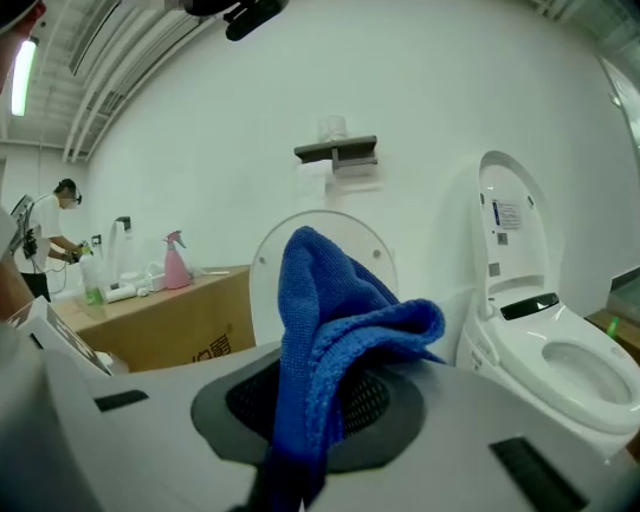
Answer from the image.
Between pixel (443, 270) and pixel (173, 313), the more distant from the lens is pixel (443, 270).
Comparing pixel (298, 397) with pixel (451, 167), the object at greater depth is pixel (451, 167).
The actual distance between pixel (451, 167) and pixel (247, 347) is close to one hundred ten centimetres.
